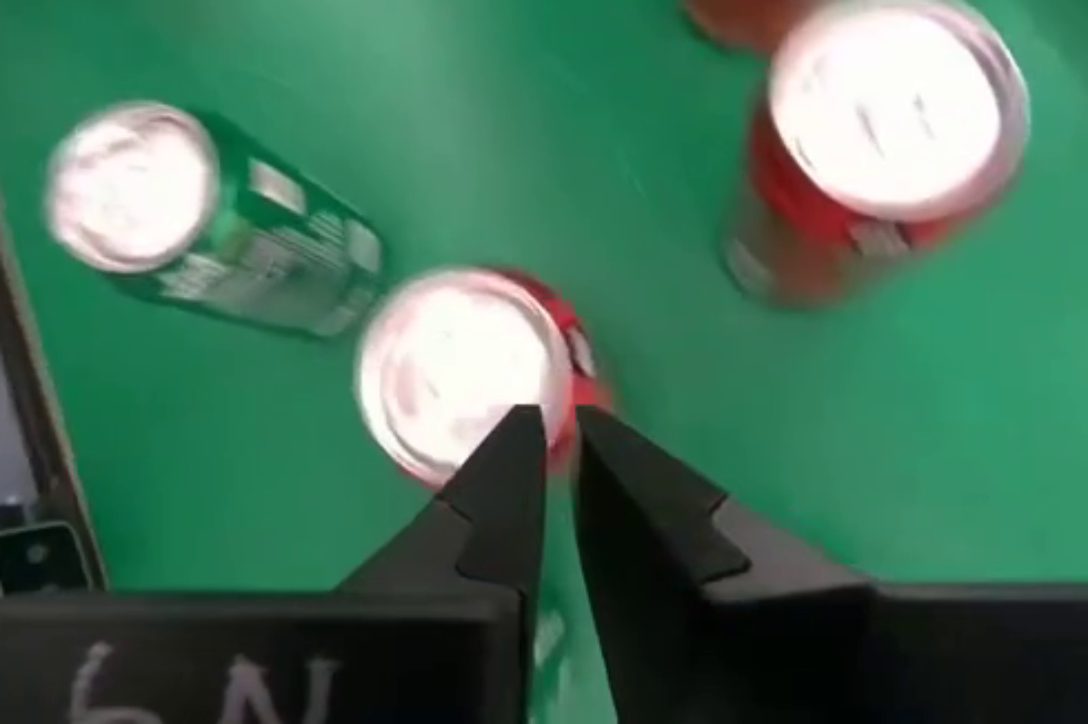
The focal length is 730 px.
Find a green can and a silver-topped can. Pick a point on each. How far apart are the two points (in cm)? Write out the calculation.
Green can: at (185, 212), depth: about 21.1 cm
Silver-topped can: at (462, 358), depth: about 18.8 cm
Offset in the image plane: about 9.3 cm
Depth offset = 21.1 - 18.8 = 2.3 cm
Total distance = sqrt(offset in the image plane^2 + depth offset^2) = sqrt(9.3^2 + 2.3^2) = 9.6 cm
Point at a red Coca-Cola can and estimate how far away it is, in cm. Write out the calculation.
Location: (887, 143)
Edges: (798, 30), (919, 252)
Span in pixels = sqrt((919 - 798)^2 + (252 - 30)^2) = 253 px
Real span: about 6.3 cm
Depth = focal length * real span / span in pixels = 730 * 6.3 / 253 = 18.2 cm
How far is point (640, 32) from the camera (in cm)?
31.8
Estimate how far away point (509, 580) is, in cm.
5.9
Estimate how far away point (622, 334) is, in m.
0.300
